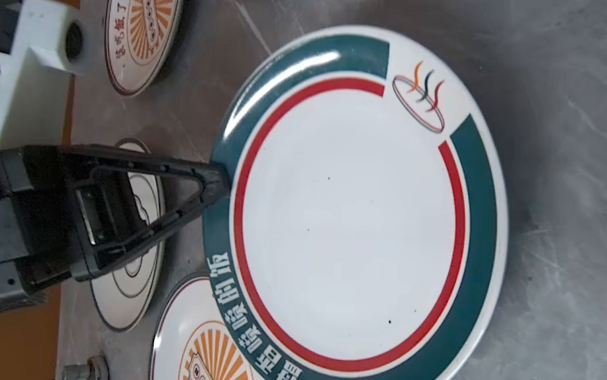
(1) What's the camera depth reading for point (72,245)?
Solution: 26.4 cm
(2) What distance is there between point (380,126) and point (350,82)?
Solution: 2.7 cm
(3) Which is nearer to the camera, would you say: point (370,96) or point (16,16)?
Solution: point (370,96)
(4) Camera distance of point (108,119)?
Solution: 60.2 cm
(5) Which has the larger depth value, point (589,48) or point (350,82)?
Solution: point (350,82)
